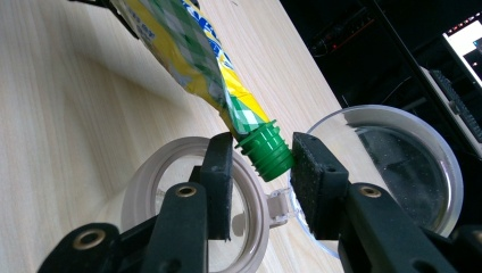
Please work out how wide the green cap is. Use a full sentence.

The breadth of the green cap is about 1.7 cm.

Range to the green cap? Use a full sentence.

The distance from the camera to the green cap comes out to 10.5 cm.

